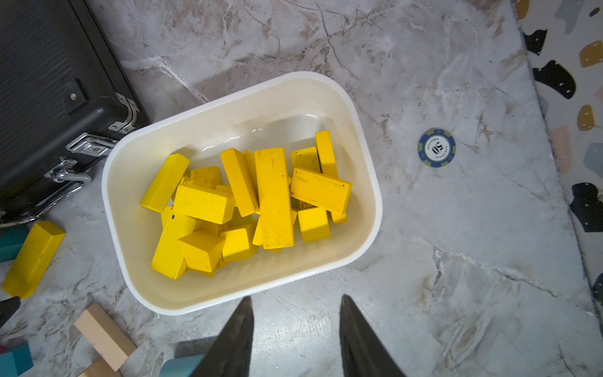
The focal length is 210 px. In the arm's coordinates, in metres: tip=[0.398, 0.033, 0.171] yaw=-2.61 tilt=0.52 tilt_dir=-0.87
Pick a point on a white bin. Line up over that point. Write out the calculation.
White bin: pixel (275, 114)
Spot straight below the gripper: (309, 245)
Offset right in the image ≈ -0.040 m
Offset up in the image ≈ 0.133 m
Image right, in the arm's axes = (cos(yaw), sin(yaw)) = (cos(-2.61), sin(-2.61)) = (-0.862, -0.507)
Image up, in the arm's axes = (-sin(yaw), cos(yaw)) = (0.507, -0.862)
Move = offset right × image right + offset up × image up = -0.040 × (-0.862, -0.507) + 0.133 × (0.507, -0.862) = (0.102, -0.094) m
Target = tip + move = (0.398, 0.033) + (0.102, -0.094) = (0.500, -0.061) m
Length of the move = √(0.102² + (-0.094)²) = 0.139 m
Lined up before the move (within 0.02 m)? 0.139 ≥ 0.02, so no
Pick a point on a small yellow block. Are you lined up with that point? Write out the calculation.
Small yellow block: pixel (166, 181)
Spot straight below the gripper: (309, 245)
Offset right in the image ≈ -0.150 m
Offset up in the image ≈ 0.060 m
Image right, in the arm's axes = (cos(yaw), sin(yaw)) = (cos(-2.61), sin(-2.61)) = (-0.862, -0.507)
Image up, in the arm's axes = (-sin(yaw), cos(yaw)) = (0.507, -0.862)
Move = offset right × image right + offset up × image up = -0.150 × (-0.862, -0.507) + 0.060 × (0.507, -0.862) = (0.160, 0.024) m
Target = tip + move = (0.398, 0.033) + (0.160, 0.024) = (0.558, 0.057) m
Length of the move = √(0.160² + 0.024²) = 0.162 m
Lined up (within 0.02 m)? 0.162 ≥ 0.02, so no
